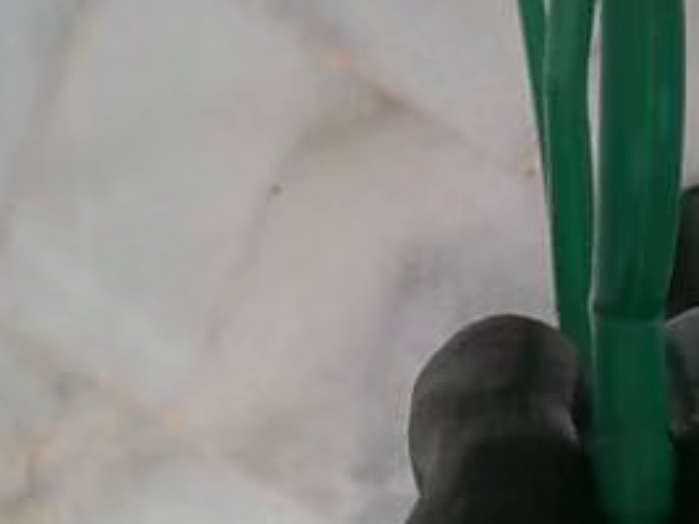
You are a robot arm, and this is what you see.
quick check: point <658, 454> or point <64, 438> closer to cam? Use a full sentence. Of point <658, 454> and point <64, 438>, the lower depth value goes to point <658, 454>.
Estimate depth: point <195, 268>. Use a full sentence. Judging by eye, point <195, 268> is 64.7 centimeters from the camera.
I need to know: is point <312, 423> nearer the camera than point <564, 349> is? No.
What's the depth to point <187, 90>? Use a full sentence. The image puts point <187, 90> at a depth of 63.2 centimeters.
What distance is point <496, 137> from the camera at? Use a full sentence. Along the camera's viewing axis, point <496, 137> is 58.7 centimeters out.
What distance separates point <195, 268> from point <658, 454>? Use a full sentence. The real-world distance between point <195, 268> and point <658, 454> is approximately 58.9 centimeters.
